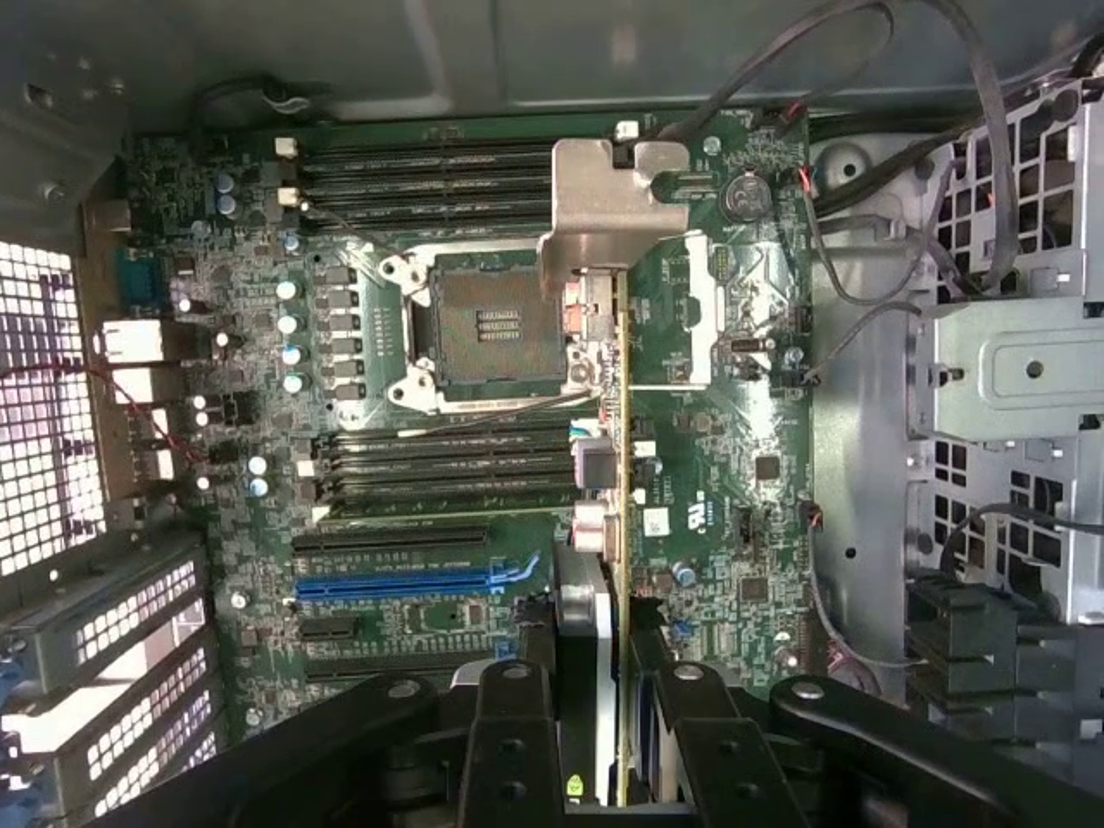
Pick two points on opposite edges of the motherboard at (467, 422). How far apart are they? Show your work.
Real size ≈ 30.0 cm
Endpoints: (136, 438), (808, 406)
Size in the image = √((808 - 136)² + (438 - 406)²) = 673 px
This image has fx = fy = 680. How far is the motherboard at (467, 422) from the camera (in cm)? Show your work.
Depth = focal length × real size / size in the image = 680 × 30.0 / 673 = 30.3 cm
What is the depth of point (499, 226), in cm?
30.0
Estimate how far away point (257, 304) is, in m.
0.30
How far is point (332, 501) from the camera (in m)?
0.30
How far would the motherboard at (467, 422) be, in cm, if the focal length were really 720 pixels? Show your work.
Depth = focal length × real size / size in the image = 720 × 30.0 / 673 = 32.1 cm
